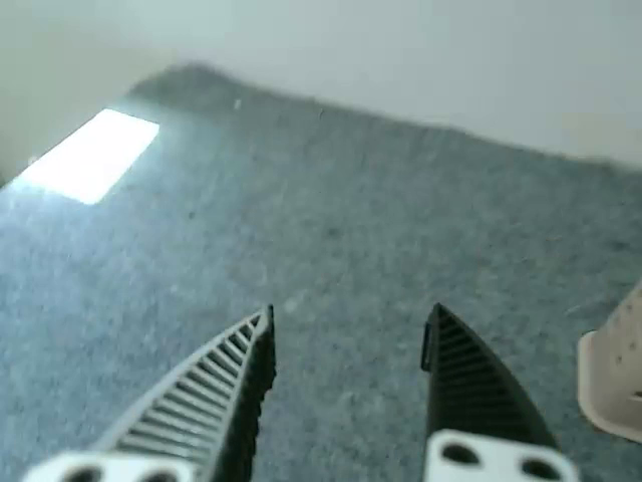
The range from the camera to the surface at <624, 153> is 17.9 inches.
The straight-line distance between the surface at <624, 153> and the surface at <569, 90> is 3.4 inches.
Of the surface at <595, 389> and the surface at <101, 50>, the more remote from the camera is the surface at <101, 50>.
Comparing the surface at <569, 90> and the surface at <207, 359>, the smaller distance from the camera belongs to the surface at <207, 359>.
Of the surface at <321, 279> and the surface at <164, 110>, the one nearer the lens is the surface at <321, 279>.
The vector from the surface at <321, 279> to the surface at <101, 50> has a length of 22.8 inches.
